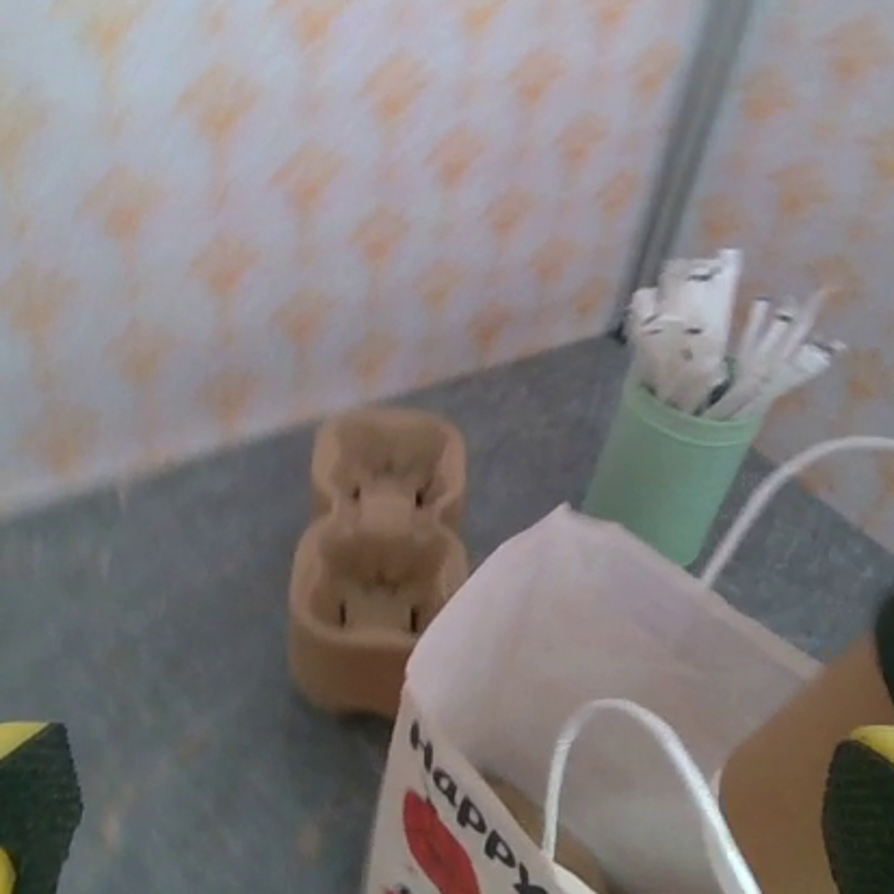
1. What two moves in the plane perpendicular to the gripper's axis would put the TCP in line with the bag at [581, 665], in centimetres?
right 6.0cm and down 18.8cm
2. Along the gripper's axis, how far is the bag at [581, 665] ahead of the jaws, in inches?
9.5in
